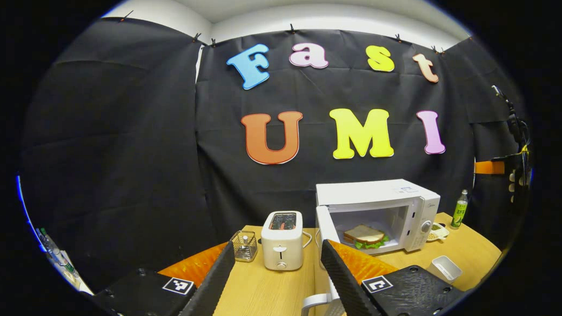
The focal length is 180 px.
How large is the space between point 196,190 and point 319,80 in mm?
925

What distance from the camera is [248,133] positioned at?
861mm

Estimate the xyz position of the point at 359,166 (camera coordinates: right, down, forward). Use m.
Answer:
(0.408, 0.046, 0.830)

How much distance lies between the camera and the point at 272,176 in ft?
2.79

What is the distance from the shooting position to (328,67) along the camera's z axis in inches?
33.32

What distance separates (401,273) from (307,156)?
0.80 metres

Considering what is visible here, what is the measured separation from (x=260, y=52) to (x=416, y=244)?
51.93 inches

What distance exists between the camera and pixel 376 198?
0.43 metres

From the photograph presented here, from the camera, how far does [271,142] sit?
2.826ft

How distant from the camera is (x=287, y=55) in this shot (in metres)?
0.87

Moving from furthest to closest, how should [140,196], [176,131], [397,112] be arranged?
[397,112], [176,131], [140,196]

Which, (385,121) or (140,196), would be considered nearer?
(140,196)

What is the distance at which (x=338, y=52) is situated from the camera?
32.91 inches

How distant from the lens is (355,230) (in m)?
0.52

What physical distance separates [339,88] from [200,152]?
2.760ft

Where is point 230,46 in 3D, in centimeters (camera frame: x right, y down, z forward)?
(-33.0, -84.6, 87.6)

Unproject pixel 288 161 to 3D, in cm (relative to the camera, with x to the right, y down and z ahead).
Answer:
(3.6, 2.1, 85.2)

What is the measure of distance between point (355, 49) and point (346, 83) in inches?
13.29

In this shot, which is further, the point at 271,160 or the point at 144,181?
the point at 271,160

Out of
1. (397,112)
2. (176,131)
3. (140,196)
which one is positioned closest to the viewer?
(140,196)

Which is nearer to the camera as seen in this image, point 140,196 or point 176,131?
point 140,196

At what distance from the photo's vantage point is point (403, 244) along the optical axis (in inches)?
16.31

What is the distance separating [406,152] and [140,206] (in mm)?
1336
